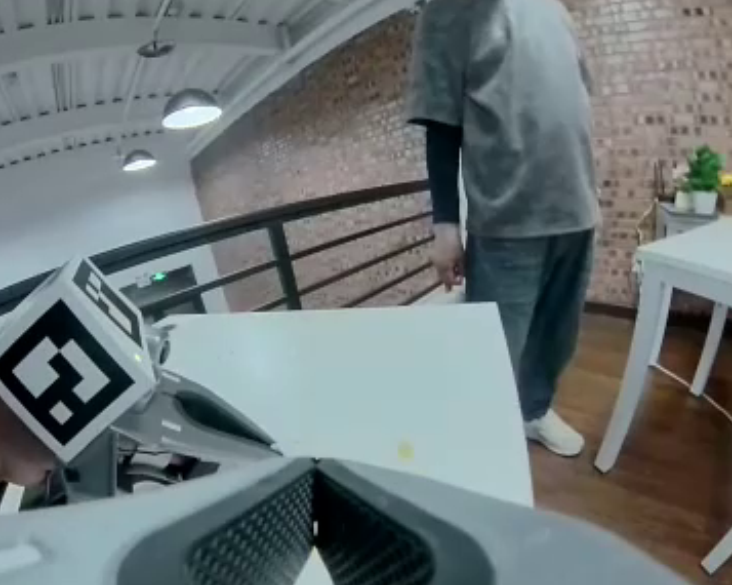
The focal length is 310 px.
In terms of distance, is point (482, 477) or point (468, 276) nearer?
point (482, 477)

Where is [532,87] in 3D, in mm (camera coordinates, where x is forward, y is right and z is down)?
(554, 351, -419)

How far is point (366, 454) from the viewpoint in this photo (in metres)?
0.249

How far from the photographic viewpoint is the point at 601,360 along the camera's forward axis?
1478mm

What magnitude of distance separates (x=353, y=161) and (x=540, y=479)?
9.194 feet

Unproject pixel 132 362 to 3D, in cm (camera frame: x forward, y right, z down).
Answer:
(11.9, -10.9, 3.2)

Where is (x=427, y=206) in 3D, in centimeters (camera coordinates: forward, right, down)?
(255.7, 51.8, -71.4)

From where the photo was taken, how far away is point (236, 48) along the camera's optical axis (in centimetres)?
244.1

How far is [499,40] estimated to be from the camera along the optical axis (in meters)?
0.534

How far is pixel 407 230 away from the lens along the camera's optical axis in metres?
2.785

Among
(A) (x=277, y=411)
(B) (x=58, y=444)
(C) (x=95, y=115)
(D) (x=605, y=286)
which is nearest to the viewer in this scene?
(B) (x=58, y=444)

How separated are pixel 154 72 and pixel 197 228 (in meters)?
3.443

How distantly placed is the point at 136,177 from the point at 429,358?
20.209 ft

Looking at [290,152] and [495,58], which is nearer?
[495,58]

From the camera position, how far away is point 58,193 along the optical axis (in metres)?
3.505

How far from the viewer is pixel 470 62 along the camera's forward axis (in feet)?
1.907

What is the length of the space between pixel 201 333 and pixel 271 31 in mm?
3537

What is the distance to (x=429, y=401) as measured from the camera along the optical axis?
0.306 meters

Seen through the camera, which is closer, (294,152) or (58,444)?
(58,444)

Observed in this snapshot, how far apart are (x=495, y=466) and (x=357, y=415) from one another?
13.8cm

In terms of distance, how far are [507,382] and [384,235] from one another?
8.943ft

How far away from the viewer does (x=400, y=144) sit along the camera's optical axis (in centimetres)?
249.5

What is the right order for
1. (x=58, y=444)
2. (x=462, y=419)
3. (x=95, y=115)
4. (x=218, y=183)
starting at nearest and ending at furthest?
(x=58, y=444) < (x=462, y=419) < (x=95, y=115) < (x=218, y=183)
